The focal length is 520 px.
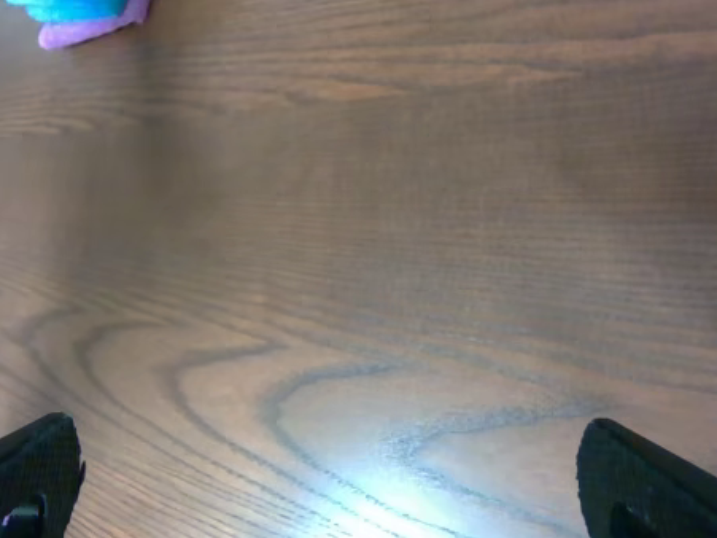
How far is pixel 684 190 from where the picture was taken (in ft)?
0.859

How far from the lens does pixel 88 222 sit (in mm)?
469

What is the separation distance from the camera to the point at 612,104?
0.287 metres

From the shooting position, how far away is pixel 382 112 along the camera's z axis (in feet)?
1.155

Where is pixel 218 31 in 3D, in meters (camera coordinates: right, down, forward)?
(-0.125, -0.213, 0.452)

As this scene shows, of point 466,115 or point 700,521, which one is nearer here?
point 700,521

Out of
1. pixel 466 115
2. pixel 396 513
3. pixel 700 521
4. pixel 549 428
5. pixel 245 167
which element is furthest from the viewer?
pixel 245 167

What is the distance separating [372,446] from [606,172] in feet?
0.645

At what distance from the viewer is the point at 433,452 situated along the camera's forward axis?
0.282m

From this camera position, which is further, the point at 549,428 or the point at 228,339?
the point at 228,339

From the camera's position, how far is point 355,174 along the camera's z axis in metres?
0.350

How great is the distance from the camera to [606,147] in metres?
0.283

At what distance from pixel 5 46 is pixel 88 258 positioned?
1.342ft

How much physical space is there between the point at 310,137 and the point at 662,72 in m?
0.216

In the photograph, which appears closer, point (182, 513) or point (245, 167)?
point (182, 513)

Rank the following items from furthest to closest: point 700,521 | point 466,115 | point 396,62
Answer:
point 396,62 → point 466,115 → point 700,521

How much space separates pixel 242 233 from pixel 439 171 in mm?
152

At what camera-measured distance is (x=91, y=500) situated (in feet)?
1.257

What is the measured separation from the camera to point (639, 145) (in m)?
0.276

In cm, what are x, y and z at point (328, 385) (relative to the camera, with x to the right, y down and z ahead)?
(-1.9, 7.2, 32.0)

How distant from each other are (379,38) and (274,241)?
0.163 metres

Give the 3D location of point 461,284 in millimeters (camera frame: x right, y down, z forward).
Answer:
(58, 9, 299)

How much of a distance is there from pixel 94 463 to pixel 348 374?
233 mm
